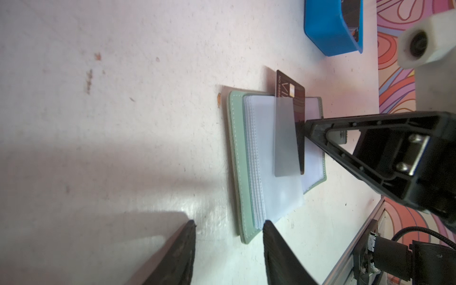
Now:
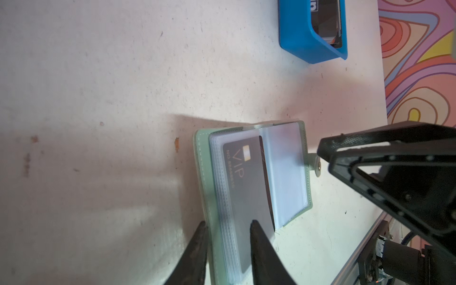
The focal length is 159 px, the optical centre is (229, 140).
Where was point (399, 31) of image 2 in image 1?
[393, 46]
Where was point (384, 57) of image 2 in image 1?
[379, 69]
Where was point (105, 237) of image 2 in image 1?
[152, 176]
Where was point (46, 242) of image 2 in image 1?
[100, 166]
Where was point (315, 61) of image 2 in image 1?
[331, 53]
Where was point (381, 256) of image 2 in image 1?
[372, 250]
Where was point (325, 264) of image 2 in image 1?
[328, 250]
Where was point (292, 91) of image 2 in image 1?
[311, 77]
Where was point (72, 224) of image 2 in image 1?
[124, 154]
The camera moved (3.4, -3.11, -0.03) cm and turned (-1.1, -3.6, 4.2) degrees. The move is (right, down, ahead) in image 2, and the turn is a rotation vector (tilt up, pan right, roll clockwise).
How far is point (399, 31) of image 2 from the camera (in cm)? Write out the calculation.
Match in image 1: (393, 46)
Lens distortion: small, but non-square pixels can throw off triangulation
Depth ≈ 51.5 cm
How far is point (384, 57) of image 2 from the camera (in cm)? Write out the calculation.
Match in image 1: (379, 69)
Lens distortion: small, but non-square pixels can throw off triangulation
Depth ≈ 54.6 cm
